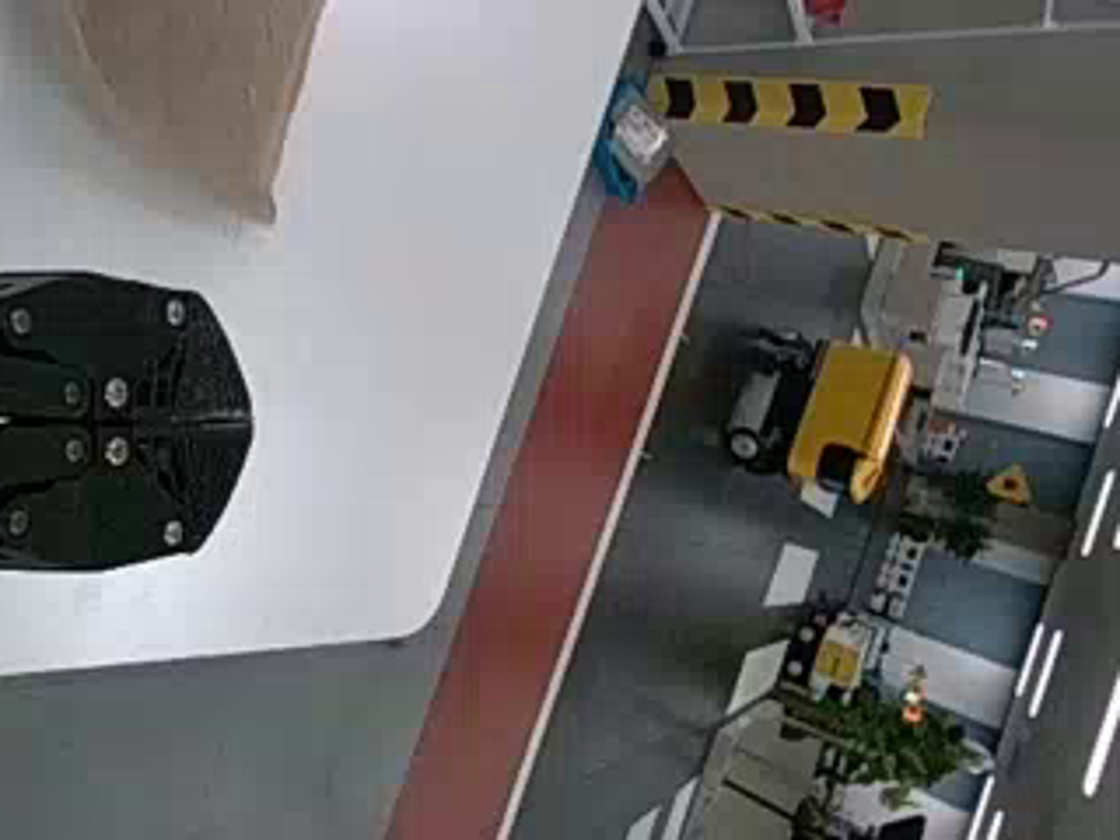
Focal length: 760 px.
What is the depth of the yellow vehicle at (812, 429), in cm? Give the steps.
Actual span ≈ 69.5 cm
Endpoints: (798, 476), (838, 346)
Span in pixels = √((838 − 798)² + (476 − 346)²) = 136 px
Distance from the camera = focal length × actual span / span in pixels = 760 × 69.5 / 136 = 388.4 cm
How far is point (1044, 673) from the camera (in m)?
10.25
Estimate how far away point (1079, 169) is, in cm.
188.8
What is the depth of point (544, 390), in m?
2.42
